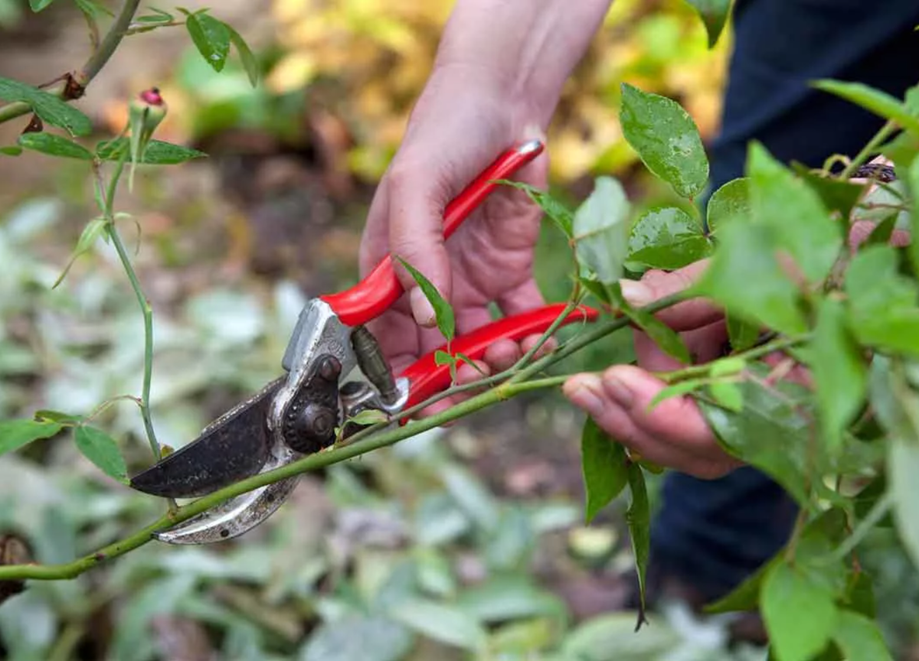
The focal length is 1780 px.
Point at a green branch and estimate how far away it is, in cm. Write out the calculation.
Position in the image: (134, 284)
Opposite edges: (98, 164), (159, 458)
Apparent span = sqrt((159 - 98)**2 + (458 - 164)**2) = 300 px
Real span ~ 10.6 cm
Depth = focal length * real span / apparent span = 1780 * 10.6 / 300 = 62.9 cm
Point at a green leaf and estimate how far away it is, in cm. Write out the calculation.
Position in the image: (639, 529)
Opposite edges: (637, 464), (639, 628)
Apparent span = sqrt((639 - 637)**2 + (628 - 464)**2) = 164 px
Real span ~ 5.7 cm
Depth = focal length * real span / apparent span = 1780 * 5.7 / 164 = 61.9 cm
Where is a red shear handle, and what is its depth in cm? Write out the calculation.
Position in the image: (454, 214)
Opposite edges: (340, 318), (537, 141)
Apparent span = sqrt((537 - 340)**2 + (318 - 141)**2) = 265 px
Real span ~ 11.5 cm
Depth = focal length * real span / apparent span = 1780 * 11.5 / 265 = 77.2 cm
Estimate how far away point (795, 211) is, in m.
0.471
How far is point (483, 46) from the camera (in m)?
0.847
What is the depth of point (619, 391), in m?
0.577
